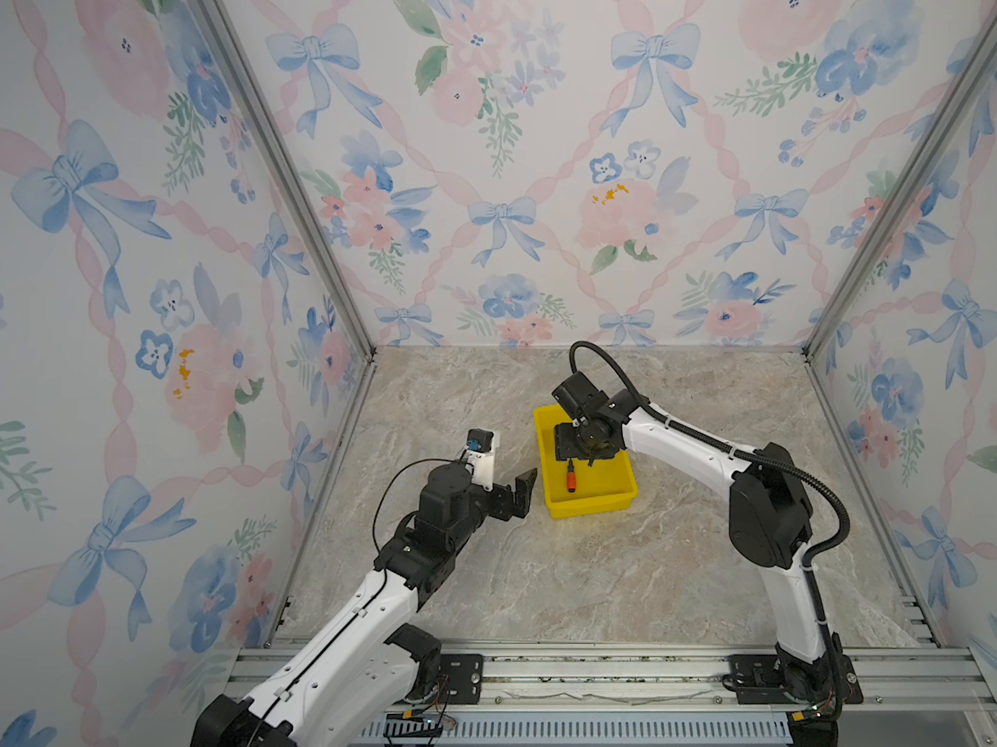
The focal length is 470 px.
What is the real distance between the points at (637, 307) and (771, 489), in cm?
67.4
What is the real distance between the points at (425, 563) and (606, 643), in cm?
39.8
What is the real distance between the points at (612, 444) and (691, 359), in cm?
60.0
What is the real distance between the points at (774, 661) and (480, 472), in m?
0.577
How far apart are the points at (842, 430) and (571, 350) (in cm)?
75.4
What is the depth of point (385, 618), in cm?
51.8
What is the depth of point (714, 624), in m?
0.813
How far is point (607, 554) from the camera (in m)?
0.890
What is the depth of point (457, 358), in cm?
120.7
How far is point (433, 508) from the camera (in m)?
0.590
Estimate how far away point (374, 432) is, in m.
1.070
